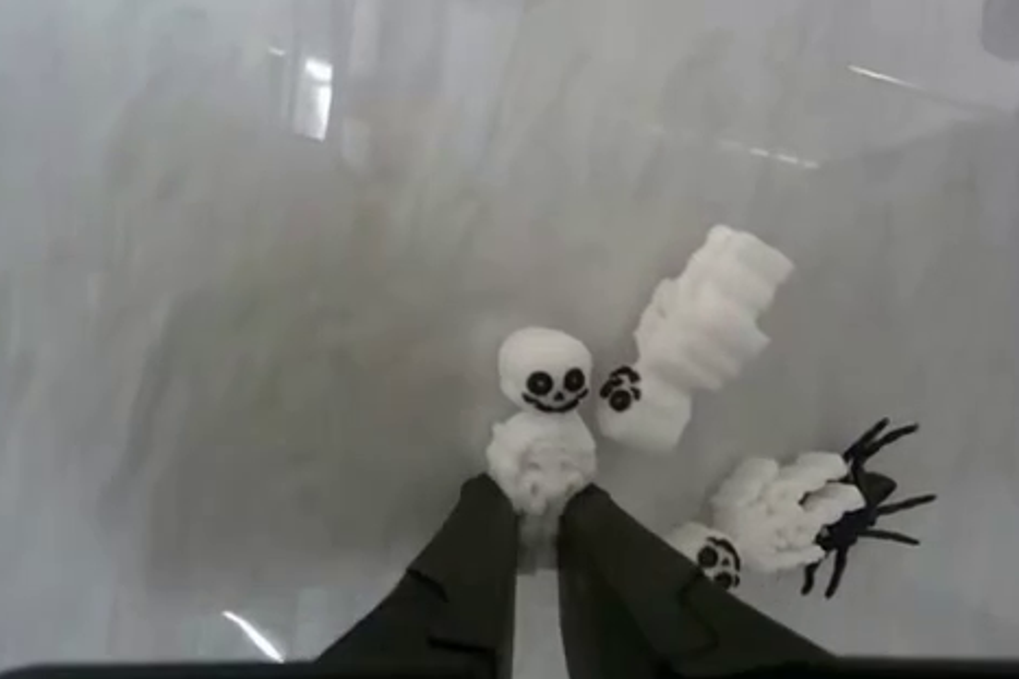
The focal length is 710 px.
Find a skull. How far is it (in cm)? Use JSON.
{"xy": [544, 359], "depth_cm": 9.3}
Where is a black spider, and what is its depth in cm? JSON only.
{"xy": [856, 527], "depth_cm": 11.8}
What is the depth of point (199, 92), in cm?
7.7
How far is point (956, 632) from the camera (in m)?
0.139
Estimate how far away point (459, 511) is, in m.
0.093
